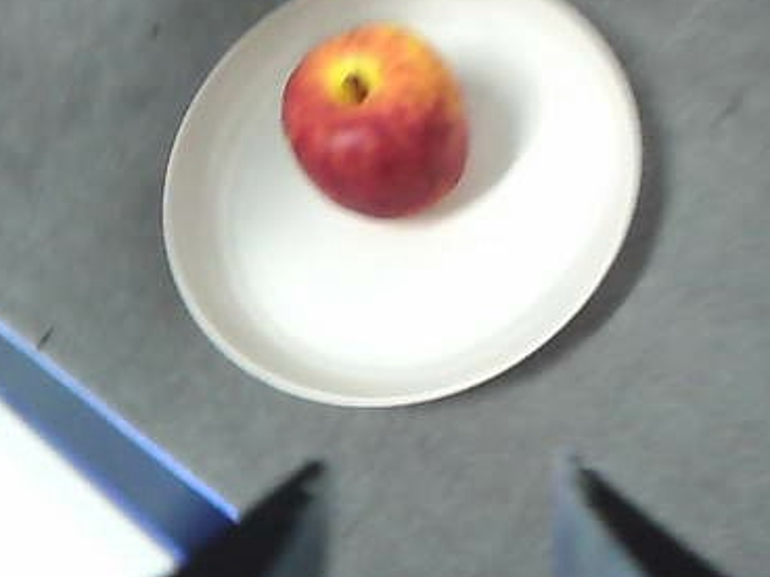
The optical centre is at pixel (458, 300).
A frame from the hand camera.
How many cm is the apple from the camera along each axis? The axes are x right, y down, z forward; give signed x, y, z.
-3.2, -7.3, 35.5

